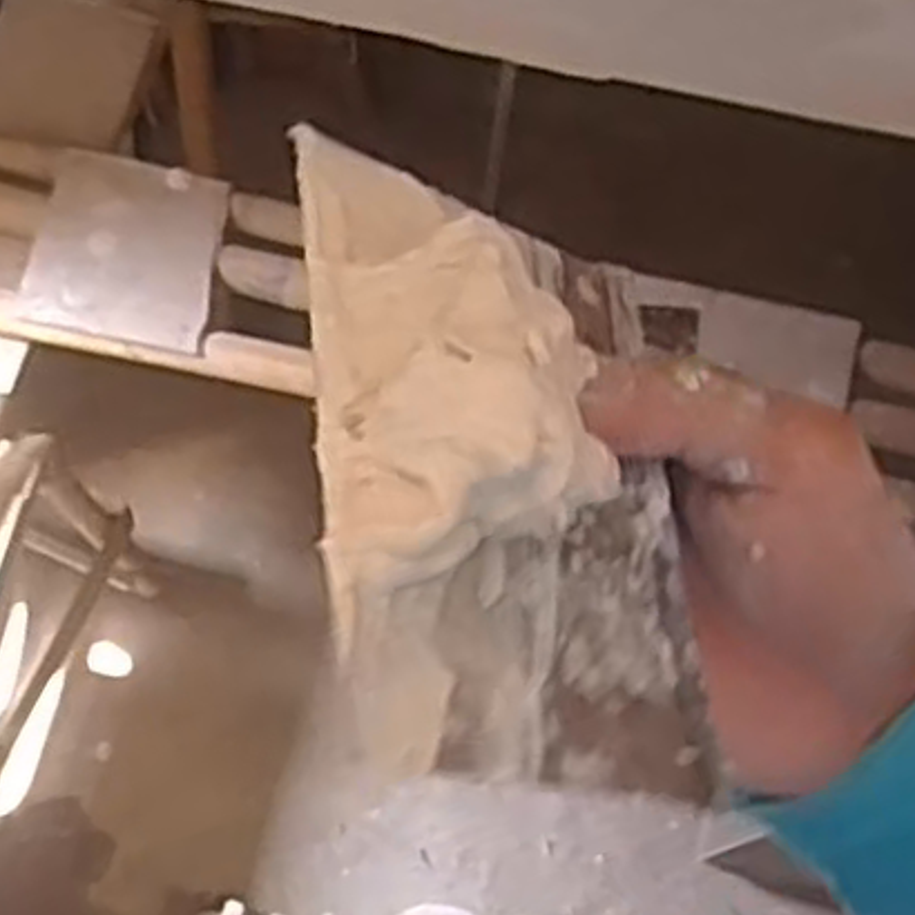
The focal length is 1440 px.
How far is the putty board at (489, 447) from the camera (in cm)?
25.3
